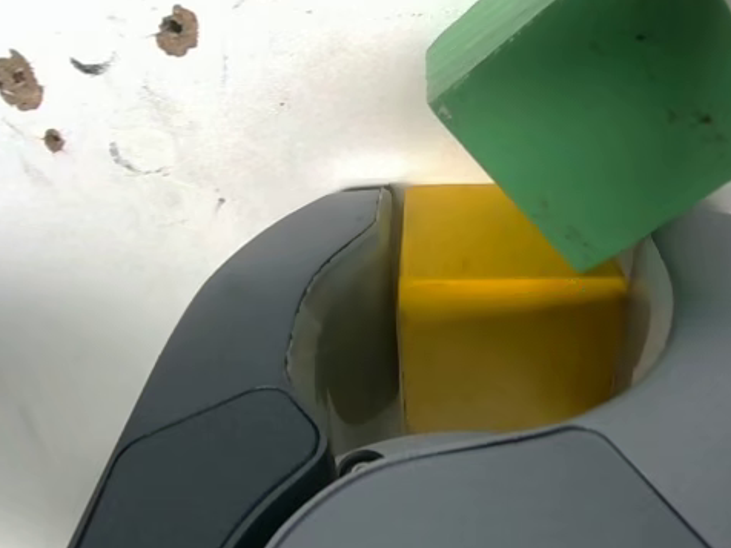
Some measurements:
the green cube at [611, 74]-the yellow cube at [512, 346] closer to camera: green cube
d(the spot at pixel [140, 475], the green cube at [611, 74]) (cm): 7.8
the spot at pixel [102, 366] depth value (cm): 17.6
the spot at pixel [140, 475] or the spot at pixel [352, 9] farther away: spot at pixel [352, 9]
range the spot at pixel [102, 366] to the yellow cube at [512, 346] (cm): 12.3
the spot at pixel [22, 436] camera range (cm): 19.6
